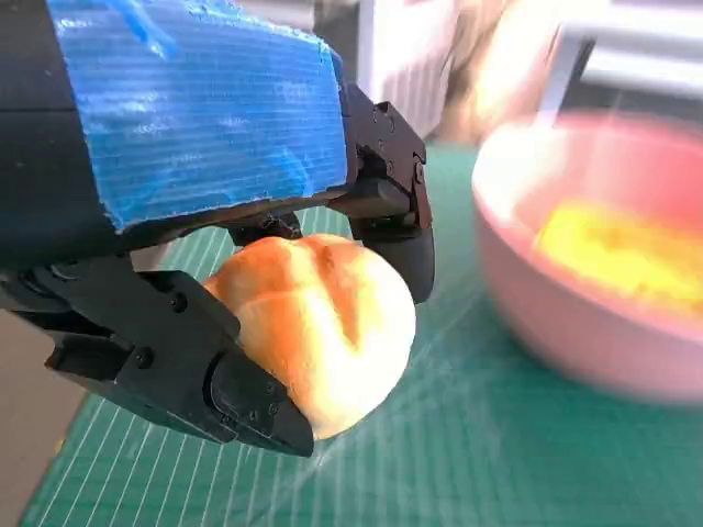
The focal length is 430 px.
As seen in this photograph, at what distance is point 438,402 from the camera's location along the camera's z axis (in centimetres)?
23.7

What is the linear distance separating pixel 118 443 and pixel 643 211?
0.351m

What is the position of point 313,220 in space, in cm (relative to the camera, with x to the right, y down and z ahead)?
(-3.1, -4.0, 37.0)

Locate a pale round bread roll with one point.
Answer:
(320, 318)

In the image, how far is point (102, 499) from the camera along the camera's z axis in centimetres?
18.9

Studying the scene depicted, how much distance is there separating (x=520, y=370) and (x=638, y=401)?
0.216 ft

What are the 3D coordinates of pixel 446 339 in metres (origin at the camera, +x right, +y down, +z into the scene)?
(0.061, 0.046, 0.272)

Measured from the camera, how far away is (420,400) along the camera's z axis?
0.779 feet

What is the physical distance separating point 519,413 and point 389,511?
0.090 m

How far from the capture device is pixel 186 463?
204 mm

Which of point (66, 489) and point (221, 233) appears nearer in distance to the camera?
point (66, 489)

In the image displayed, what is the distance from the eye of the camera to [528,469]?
0.210m

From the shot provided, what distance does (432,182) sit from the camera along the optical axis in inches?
16.84

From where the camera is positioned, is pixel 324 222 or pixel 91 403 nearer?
pixel 91 403

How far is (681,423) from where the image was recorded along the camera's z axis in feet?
0.768

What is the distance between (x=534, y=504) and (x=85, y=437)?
0.716 feet

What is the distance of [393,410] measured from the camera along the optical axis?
232 millimetres
